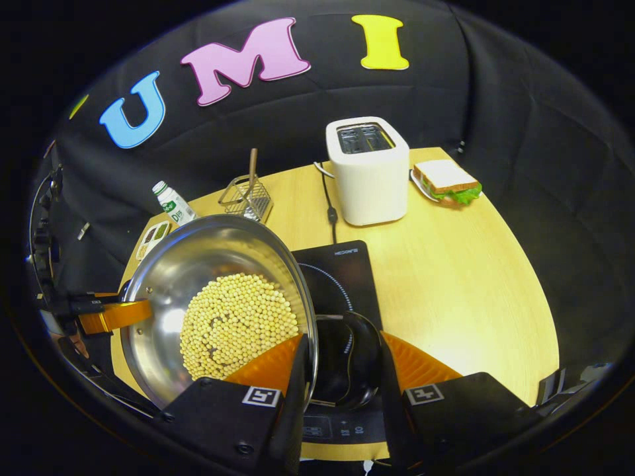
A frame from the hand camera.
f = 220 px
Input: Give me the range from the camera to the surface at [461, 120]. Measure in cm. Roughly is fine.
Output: about 59 centimeters
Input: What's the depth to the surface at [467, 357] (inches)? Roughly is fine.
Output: about 8 inches
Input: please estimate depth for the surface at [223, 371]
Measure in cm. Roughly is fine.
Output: about 16 centimeters
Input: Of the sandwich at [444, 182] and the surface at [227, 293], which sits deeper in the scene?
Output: the sandwich at [444, 182]
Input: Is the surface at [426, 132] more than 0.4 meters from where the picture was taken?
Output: yes
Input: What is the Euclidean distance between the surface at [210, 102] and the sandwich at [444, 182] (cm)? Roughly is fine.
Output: about 74 centimeters
